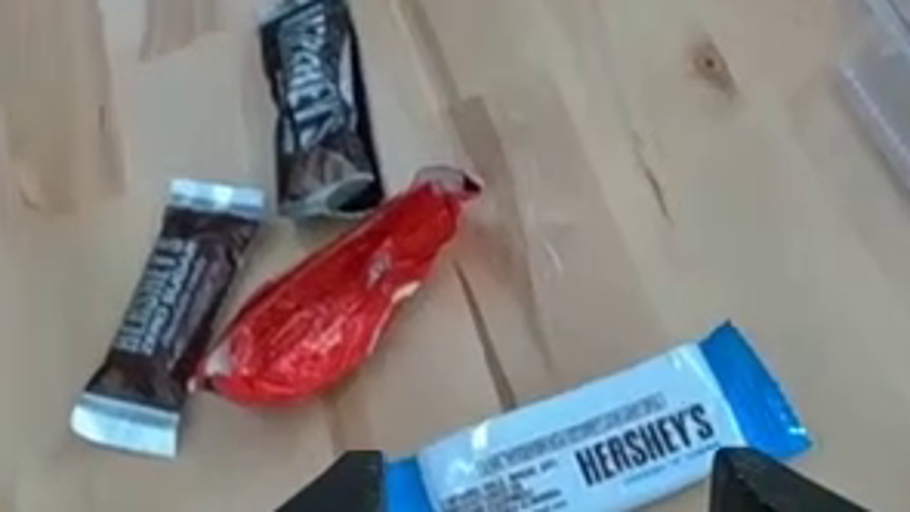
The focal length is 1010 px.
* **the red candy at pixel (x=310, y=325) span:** 0.08 m
